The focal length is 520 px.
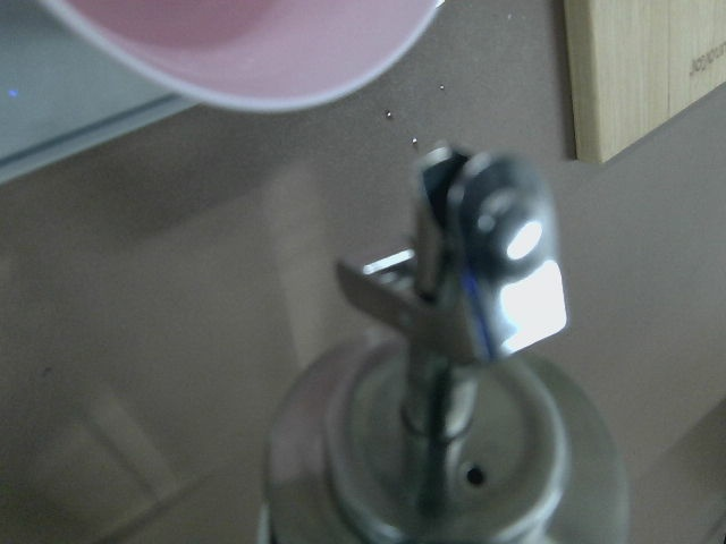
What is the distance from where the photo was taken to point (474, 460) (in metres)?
0.14

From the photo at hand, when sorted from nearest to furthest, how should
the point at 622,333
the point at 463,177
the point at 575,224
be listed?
the point at 463,177
the point at 575,224
the point at 622,333

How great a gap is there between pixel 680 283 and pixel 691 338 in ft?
0.27

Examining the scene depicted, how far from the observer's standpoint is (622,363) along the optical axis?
432 mm

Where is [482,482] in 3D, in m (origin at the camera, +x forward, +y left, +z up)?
(0.137, -0.031, -0.055)

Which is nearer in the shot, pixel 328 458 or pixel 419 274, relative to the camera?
pixel 419 274

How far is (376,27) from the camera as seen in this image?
3.66 inches

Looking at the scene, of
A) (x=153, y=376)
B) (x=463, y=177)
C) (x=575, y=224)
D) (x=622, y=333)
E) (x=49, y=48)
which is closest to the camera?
(x=463, y=177)

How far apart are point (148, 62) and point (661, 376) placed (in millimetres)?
528

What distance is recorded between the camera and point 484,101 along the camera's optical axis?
0.26 meters

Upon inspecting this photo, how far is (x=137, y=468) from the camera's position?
8.98 inches

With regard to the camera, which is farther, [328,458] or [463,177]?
[328,458]

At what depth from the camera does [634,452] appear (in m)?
0.51

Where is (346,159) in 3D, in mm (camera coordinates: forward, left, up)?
(231, 8, 49)

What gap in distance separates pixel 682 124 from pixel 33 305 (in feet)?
1.30

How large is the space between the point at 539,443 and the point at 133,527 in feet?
0.63

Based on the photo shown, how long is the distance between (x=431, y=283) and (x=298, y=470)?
0.249 ft

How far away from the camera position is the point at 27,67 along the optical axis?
13.0 cm

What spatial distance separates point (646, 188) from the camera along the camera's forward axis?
0.36 meters

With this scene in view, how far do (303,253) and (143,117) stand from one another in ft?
0.33

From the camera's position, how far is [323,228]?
0.24 metres

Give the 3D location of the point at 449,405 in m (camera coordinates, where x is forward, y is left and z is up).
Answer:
(0.129, -0.021, -0.033)

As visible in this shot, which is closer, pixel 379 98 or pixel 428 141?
pixel 379 98
